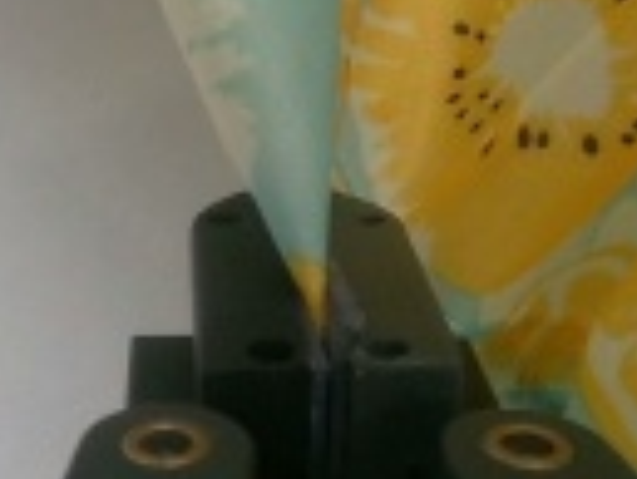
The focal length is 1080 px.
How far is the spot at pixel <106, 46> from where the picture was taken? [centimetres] 21.3
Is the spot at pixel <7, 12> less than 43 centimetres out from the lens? Yes
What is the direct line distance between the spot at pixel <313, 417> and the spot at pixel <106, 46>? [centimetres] 14.2
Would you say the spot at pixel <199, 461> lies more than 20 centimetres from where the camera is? No
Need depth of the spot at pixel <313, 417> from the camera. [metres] 0.088
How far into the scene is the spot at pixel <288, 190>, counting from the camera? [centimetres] 10.4
